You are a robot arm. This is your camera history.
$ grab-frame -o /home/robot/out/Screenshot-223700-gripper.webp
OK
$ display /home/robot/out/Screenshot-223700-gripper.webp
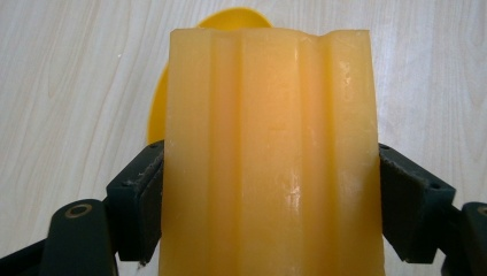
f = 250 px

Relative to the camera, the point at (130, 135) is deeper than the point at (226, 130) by 13.2cm.
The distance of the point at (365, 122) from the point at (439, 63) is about 18.4cm.
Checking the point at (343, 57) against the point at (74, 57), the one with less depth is the point at (343, 57).
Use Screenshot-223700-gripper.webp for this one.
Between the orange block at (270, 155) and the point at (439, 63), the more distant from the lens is the point at (439, 63).
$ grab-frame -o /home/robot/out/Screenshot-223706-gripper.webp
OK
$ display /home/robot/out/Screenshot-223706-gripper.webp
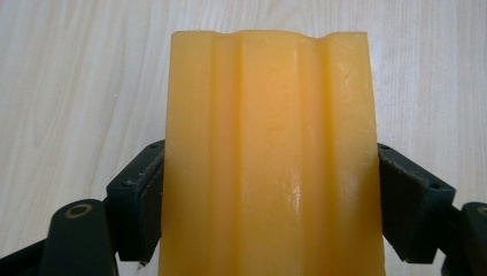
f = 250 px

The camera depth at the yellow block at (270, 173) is 7.5cm.
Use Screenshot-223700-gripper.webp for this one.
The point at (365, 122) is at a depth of 7.7cm.
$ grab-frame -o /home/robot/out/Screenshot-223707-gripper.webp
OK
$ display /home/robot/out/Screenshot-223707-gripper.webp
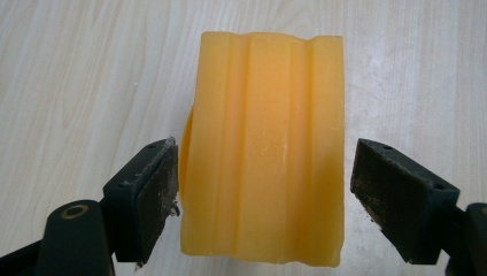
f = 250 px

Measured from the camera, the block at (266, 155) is 11.3cm away.
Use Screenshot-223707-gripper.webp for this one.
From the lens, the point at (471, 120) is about 19.5cm away.
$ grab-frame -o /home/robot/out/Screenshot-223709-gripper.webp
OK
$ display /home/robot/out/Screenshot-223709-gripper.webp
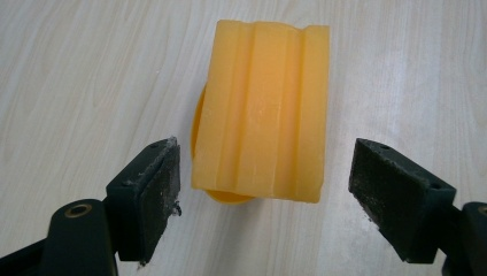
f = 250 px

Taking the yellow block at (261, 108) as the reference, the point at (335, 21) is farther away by 10.7cm.
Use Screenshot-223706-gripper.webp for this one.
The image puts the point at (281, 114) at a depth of 7.7cm.
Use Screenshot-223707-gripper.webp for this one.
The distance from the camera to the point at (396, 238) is 7.6cm.
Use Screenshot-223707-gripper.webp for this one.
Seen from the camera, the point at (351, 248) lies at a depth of 18.3cm.
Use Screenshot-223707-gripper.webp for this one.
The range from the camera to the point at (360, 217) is 18.7cm.
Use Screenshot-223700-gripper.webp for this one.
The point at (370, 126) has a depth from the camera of 7.7cm.
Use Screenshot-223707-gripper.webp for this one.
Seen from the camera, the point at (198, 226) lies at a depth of 10.8cm.
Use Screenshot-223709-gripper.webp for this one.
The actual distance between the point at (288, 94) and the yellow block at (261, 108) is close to 1.8cm.
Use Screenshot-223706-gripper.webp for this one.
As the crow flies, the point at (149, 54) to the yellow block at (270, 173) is 17.2cm.
